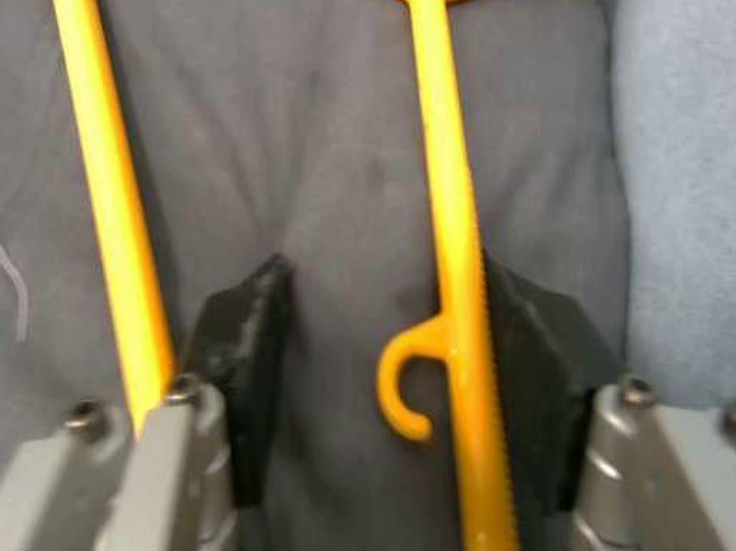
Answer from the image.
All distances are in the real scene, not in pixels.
line length the spot at pixel (432, 361) to the spot at pixel (303, 408): 4.0 cm
camera depth of the spot at pixel (303, 408): 13.5 cm
the spot at pixel (393, 441) vs the spot at pixel (513, 34) nearer: the spot at pixel (393, 441)
Euclidean distance the spot at pixel (210, 73) to the spot at pixel (513, 34): 10.2 cm
range to the spot at pixel (432, 361): 14.1 cm
the spot at pixel (210, 73) depth: 14.9 cm
